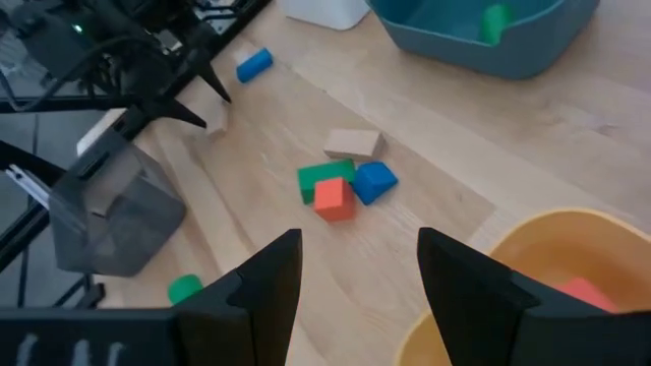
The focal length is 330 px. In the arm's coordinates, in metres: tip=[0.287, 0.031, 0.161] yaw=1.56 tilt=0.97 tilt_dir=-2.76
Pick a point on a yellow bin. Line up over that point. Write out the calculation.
Yellow bin: at (573, 243)
Going straight down, the gripper lands at: (458, 309)
Offset right in the image ≈ 0.075 m
Offset up in the image ≈ 0.025 m
Image right, in the arm's axes = (cos(yaw), sin(yaw)) = (cos(1.56), sin(1.56)) = (0.011, 1.000)
Image up, in the arm's axes = (-sin(yaw), cos(yaw)) = (-1.000, 0.011)
Move = offset right · image right + offset up · image up = 0.075 · (0.011, 1.000) + 0.025 · (-1.000, 0.011) = (-0.024, 0.075) m
New position = tip + move = (0.287, 0.031) + (-0.024, 0.075) = (0.263, 0.106) m
Distance to move = √((-0.024)² + 0.075²) = 0.079 m
Lined up before moving (within 0.02 m)? 0.079 ≥ 0.02, so no
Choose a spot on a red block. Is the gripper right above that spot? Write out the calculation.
Red block: at (580, 289)
Going straight down, the gripper lands at: (458, 309)
Offset right in the image ≈ 0.070 m
Offset up in the image ≈ -0.001 m
Image right, in the arm's axes = (cos(yaw), sin(yaw)) = (cos(1.56), sin(1.56)) = (0.011, 1.000)
Image up, in the arm's axes = (-sin(yaw), cos(yaw)) = (-1.000, 0.011)
Move = offset right · image right + offset up · image up = 0.070 · (0.011, 1.000) + (-0.001) · (-1.000, 0.011) = (0.002, 0.070) m
New position = tip + move = (0.287, 0.031) + (0.002, 0.070) = (0.289, 0.101) m
Distance to move = √(0.002² + 0.070²) = 0.070 m
Lined up (within 0.02 m)? 0.070 ≥ 0.02, so no
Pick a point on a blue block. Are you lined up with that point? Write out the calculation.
Blue block: at (376, 179)
Going straight down, the gripper lands at: (458, 309)
Offset right in the image ≈ -0.050 m
Offset up in the image ≈ 0.116 m
Image right, in the arm's axes = (cos(yaw), sin(yaw)) = (cos(1.56), sin(1.56)) = (0.011, 1.000)
Image up, in the arm's axes = (-sin(yaw), cos(yaw)) = (-1.000, 0.011)
Move = offset right · image right + offset up · image up = -0.050 · (0.011, 1.000) + 0.116 · (-1.000, 0.011) = (-0.117, -0.049) m
New position = tip + move = (0.287, 0.031) + (-0.117, -0.049) = (0.170, -0.018) m
Distance to move = √((-0.117)² + (-0.049)²) = 0.127 m
Lined up (within 0.02 m)? 0.127 ≥ 0.02, so no
